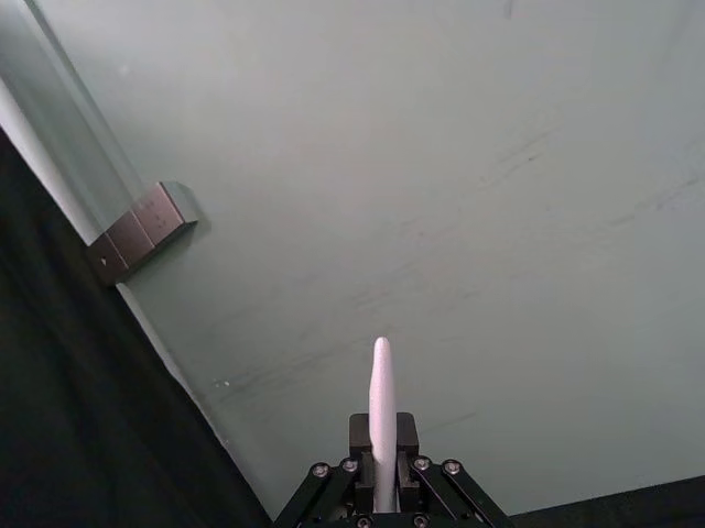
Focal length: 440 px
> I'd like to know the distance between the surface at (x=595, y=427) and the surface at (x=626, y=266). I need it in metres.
0.249 metres.
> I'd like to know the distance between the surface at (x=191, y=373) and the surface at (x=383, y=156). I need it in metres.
0.603 metres.
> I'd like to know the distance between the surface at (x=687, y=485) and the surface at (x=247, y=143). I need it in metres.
0.699 metres.
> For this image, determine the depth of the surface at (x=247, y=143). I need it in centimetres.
73.3 centimetres.
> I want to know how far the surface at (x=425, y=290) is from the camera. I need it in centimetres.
68.5 centimetres.
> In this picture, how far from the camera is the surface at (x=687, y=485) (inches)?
12.6 inches.
